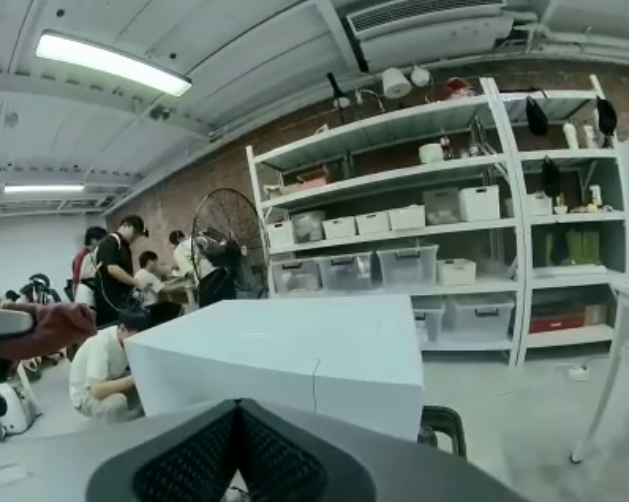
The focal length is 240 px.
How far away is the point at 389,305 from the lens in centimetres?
40.9

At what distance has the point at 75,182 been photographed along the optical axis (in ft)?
8.181

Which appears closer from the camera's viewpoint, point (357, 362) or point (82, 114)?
point (357, 362)

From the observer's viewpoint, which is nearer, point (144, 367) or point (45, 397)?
point (144, 367)

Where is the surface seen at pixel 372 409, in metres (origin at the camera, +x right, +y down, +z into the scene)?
(0.056, 0.132, 0.183)

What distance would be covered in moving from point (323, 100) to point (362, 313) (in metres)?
2.694

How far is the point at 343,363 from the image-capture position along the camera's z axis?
220 mm

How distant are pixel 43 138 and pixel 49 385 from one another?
295.9 cm

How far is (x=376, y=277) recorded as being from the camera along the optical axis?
1.868 meters

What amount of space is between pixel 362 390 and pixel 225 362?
0.487ft

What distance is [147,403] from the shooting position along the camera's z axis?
300 mm

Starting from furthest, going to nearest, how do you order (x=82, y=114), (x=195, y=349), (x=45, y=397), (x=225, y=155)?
(x=225, y=155)
(x=82, y=114)
(x=45, y=397)
(x=195, y=349)

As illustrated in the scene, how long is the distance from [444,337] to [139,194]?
4.983 meters

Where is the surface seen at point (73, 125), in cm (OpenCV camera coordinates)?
(-257.2, -160.2, 168.8)

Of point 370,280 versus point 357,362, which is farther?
point 370,280

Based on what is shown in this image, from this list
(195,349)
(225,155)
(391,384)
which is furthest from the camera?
(225,155)

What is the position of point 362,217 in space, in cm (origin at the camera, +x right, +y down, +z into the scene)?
(36.0, -25.2, 183.6)

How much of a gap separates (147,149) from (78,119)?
4.097 feet

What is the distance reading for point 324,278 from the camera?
76.88 inches

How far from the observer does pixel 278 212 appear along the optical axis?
2494mm

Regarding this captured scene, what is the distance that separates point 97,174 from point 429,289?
4.796 m

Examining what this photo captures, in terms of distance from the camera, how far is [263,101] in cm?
273.9

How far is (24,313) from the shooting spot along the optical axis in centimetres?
13.0
